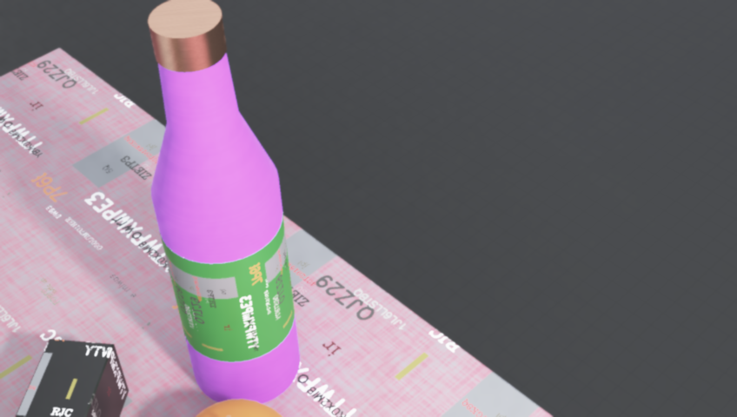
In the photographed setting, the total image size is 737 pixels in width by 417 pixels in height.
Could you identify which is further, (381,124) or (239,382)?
(381,124)

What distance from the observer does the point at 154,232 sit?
0.661 meters

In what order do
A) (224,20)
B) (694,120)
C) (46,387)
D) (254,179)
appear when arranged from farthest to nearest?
1. (224,20)
2. (694,120)
3. (46,387)
4. (254,179)

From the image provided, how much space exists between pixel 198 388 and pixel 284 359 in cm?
5.6

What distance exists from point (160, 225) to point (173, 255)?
16 millimetres

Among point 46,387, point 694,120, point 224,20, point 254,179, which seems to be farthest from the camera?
point 224,20

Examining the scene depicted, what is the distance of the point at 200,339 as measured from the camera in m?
0.529

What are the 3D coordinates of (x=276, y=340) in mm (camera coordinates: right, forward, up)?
(-48, 538, -69)

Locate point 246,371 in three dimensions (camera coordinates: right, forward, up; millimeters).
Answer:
(-64, 541, -85)

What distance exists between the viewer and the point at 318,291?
62.1 centimetres

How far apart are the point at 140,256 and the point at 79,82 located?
0.197 meters

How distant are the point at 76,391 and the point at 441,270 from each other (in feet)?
3.946

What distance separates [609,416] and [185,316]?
1080mm

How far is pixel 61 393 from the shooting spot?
520mm

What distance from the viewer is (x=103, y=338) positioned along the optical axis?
23.61 inches

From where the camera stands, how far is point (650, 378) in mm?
1527

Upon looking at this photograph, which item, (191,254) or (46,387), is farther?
(46,387)

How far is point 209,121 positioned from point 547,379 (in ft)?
3.855

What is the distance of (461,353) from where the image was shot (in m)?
0.585

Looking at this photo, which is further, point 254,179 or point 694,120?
point 694,120

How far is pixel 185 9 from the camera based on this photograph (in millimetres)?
427

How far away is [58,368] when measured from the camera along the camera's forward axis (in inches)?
20.91

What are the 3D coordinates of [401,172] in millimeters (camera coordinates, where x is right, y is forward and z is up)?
(60, 1868, 65)
